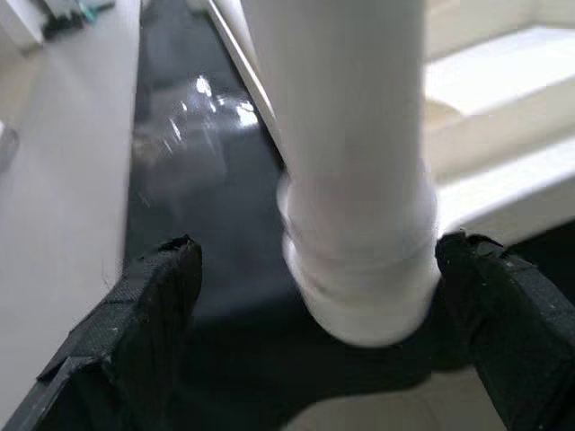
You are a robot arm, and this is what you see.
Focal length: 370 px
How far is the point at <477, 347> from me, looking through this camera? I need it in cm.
8.1 centimetres

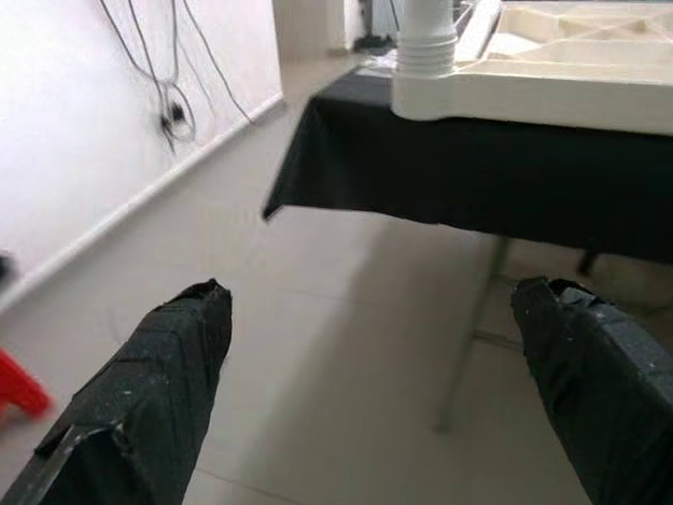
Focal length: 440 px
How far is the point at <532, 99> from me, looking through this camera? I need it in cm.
32.7 centimetres

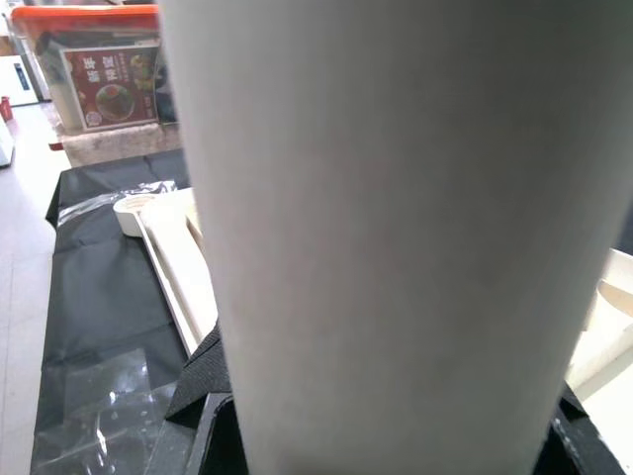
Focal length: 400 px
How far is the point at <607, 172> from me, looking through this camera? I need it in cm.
5.0 centimetres

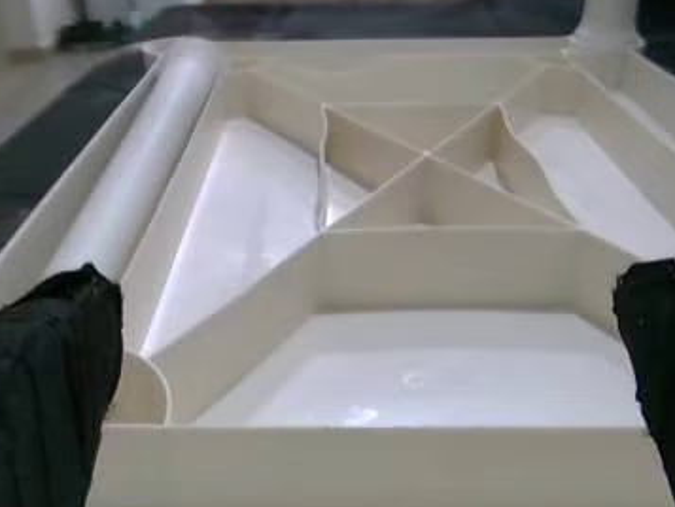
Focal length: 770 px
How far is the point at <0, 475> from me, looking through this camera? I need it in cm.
6.8 centimetres

